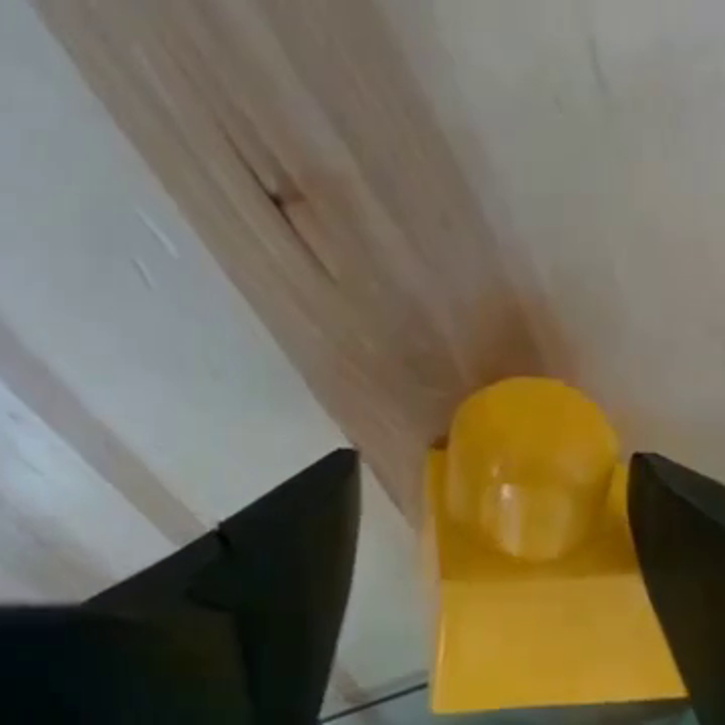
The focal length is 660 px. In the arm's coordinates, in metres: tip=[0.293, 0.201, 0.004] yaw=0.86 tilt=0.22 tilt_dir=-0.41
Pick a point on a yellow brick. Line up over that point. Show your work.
Yellow brick: at (536, 544)
Where the gripper would land: (497, 476)
Gap right in the image ≈ 0.005 m
Gap up in the image ≈ -0.004 m
Image right, in the arm's axes = (cos(yaw), sin(yaw)) = (cos(0.86), sin(0.86)) = (0.652, 0.758)
Image up, in the arm's axes = (-sin(yaw), cos(yaw)) = (-0.758, 0.652)
Move = gap right × image right + gap up × image up = 0.005 × (0.652, 0.758) + (-0.004) × (-0.758, 0.652) = (0.006, 0.001) m
Target = tip + move = (0.293, 0.201) + (0.006, 0.001) = (0.299, 0.202) m
Length of the move = √(0.006² + 0.001²) = 0.006 m
Lined up before moving (within 0.02 m)? 0.006 < 0.02, so yes
